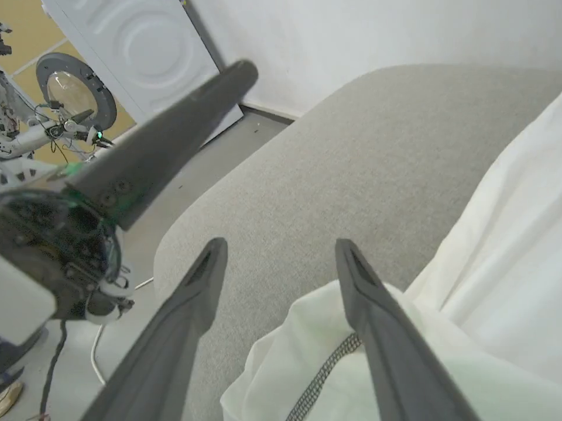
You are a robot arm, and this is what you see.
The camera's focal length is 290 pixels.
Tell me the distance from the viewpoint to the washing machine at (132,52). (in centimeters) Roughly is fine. Approximately 134 cm.
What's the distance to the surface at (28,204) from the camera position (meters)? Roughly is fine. Approximately 0.12 m.
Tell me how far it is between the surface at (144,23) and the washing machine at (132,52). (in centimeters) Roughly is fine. About 13 cm, straight-line.
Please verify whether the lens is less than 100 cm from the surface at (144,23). no
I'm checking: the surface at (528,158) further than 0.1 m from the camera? yes
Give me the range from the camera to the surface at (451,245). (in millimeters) The surface at (451,245) sits about 202 mm away.
